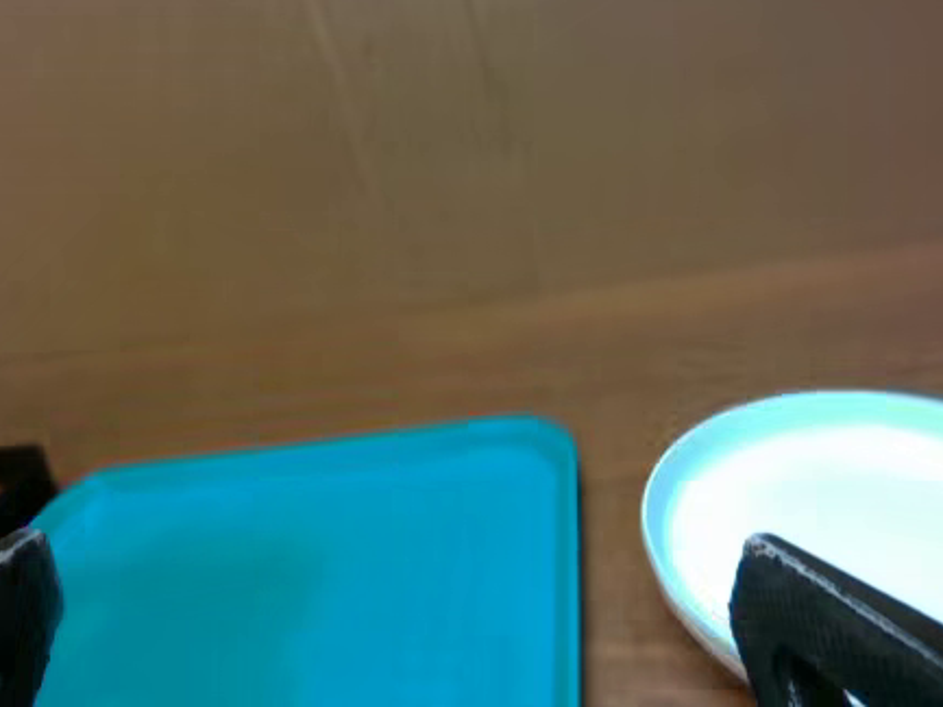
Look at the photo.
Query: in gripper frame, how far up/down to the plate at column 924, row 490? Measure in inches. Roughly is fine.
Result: down 5
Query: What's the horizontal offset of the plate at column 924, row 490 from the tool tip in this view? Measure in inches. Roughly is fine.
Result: right 10
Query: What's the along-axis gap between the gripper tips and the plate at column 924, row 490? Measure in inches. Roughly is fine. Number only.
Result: 8
